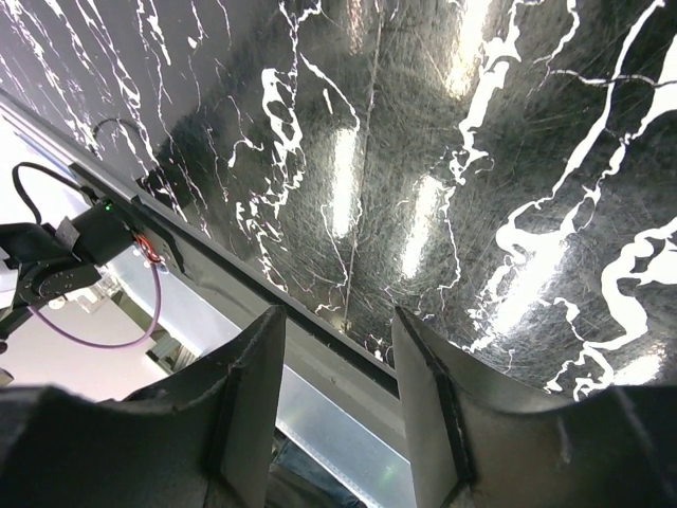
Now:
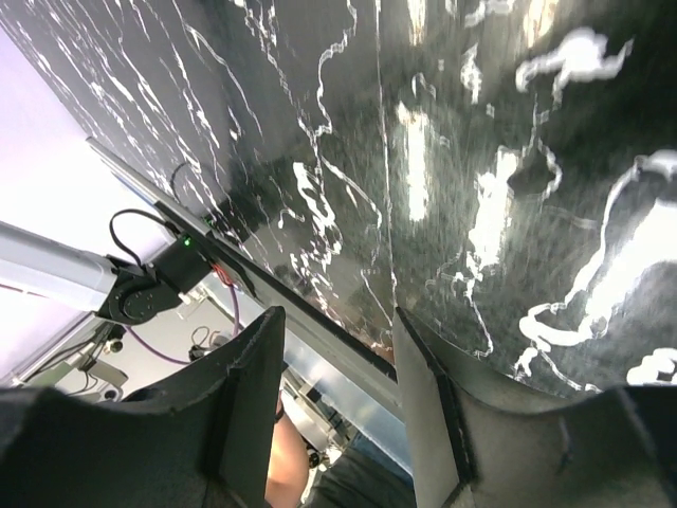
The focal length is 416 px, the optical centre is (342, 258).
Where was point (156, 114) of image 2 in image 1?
[91, 31]
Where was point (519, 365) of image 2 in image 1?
[486, 292]
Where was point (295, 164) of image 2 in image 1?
[265, 71]
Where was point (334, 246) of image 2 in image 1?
[294, 178]
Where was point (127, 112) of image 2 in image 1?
[51, 35]
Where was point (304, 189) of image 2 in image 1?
[269, 104]
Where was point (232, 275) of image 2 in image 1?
[158, 247]
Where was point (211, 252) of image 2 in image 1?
[135, 219]
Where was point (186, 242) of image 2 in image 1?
[107, 208]
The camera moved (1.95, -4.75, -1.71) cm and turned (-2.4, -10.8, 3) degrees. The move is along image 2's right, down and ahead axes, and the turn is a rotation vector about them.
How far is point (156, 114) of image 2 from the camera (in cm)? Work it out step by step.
Match in image 1: (91, 31)
Lens distortion: small
With the camera's turn undone = (91, 31) rotated by (2.4, 10.8, -3) degrees = (173, 41)
Parallax in y = 41 − 114 = -73 px
Pixels from centre = 41 − 258 = -217 px
Depth = (focal length × move down − pixels from centre × move ahead) / parallax = (416 × (-4.75) − (-217) × (-1.71)) / (-73) = (-1976 − 371.07) / (-73) = -2347.07 / (-73) = 32.2 cm
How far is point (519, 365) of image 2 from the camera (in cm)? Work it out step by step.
Match in image 1: (486, 292)
Lens distortion: small
With the camera's turn undone = (486, 292) rotated by (2.4, 10.8, -3) degrees = (582, 266)
Parallax in y = 266 − 365 = -99 px
Pixels from centre = 266 − 258 = 8 px
Depth = (focal length × move down − pixels from centre × move ahead) / parallax = (416 × (-4.75) − 8 × (-1.71)) / (-99) = (-1976 − (-13.68)) / (-99) = -1962.32 / (-99) = 19.8 cm
